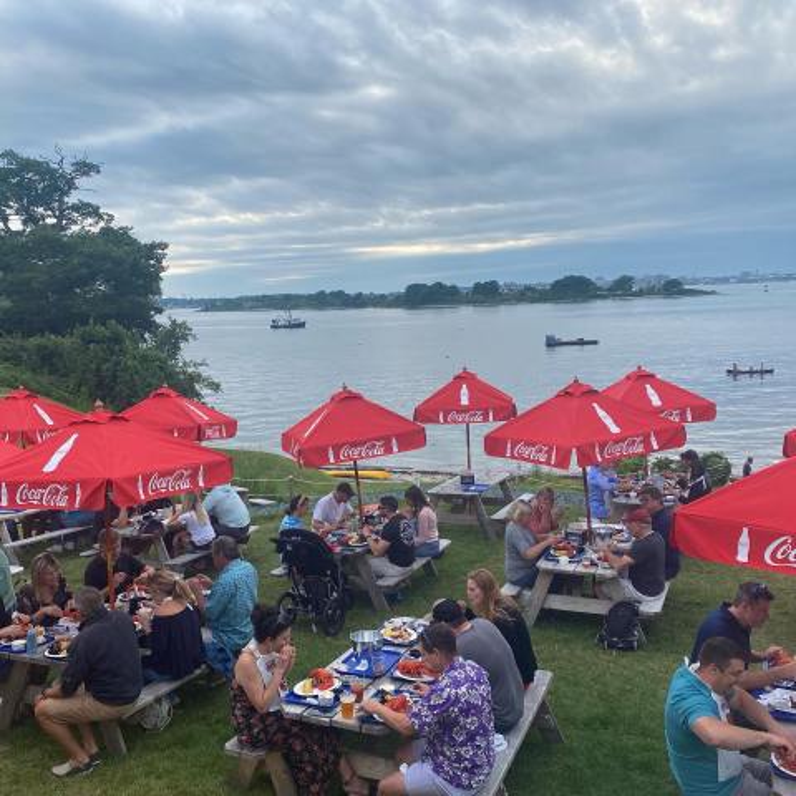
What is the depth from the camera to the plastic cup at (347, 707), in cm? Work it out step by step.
Edges: (349, 693), (346, 719)
True size across the view ≈ 18.4 cm
Size in pixels = √((349 - 346)² + (719 - 693)²) = 26 px
Focal length ≈ 770 px
Distance from the camera = focal length × true size / size in pixels = 770 × 18.4 / 26 = 544.9 cm
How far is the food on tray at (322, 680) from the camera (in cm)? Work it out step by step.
Edges: (311, 679), (335, 679)
True size across the view ≈ 18.0 cm
Size in pixels = 335 - 311 = 24 px
Distance from the camera = focal length × true size / size in pixels = 770 × 18.0 / 24 = 577.5 cm
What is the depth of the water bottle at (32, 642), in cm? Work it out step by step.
Edges: (32, 626), (32, 654)
True size across the view ≈ 23.9 cm
Size in pixels = 654 - 626 = 28 px
Distance from the camera = focal length × true size / size in pixels = 770 × 23.9 / 28 = 657.2 cm
